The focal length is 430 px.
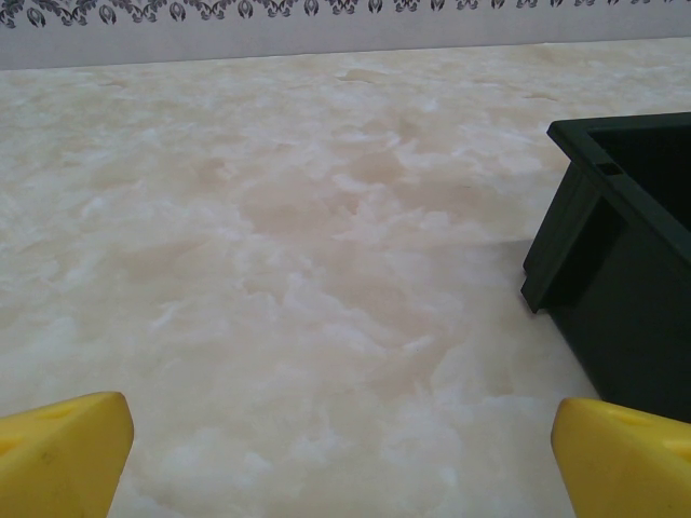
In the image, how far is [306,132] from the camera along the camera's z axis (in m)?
0.31

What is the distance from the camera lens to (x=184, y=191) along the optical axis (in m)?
0.27

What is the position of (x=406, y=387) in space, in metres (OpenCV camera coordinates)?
(0.028, 0.052, 0.175)

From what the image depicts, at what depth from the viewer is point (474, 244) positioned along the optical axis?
0.23 metres

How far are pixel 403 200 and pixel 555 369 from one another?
0.417 feet

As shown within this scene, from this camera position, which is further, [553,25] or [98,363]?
[553,25]

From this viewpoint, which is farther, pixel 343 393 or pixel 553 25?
pixel 553 25

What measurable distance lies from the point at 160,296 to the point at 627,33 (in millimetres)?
522

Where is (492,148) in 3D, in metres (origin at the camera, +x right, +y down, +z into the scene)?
(0.110, -0.081, 0.301)

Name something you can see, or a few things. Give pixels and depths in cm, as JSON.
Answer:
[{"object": "black bin", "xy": [626, 281], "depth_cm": 14.5}]

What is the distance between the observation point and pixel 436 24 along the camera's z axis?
0.41 meters

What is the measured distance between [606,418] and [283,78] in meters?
0.37

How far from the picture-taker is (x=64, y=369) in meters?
0.18

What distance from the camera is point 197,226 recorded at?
0.799ft

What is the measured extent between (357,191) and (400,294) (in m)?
0.08

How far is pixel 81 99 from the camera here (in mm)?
351

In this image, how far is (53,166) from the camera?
0.28 m

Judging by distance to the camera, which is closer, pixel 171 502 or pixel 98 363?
pixel 171 502
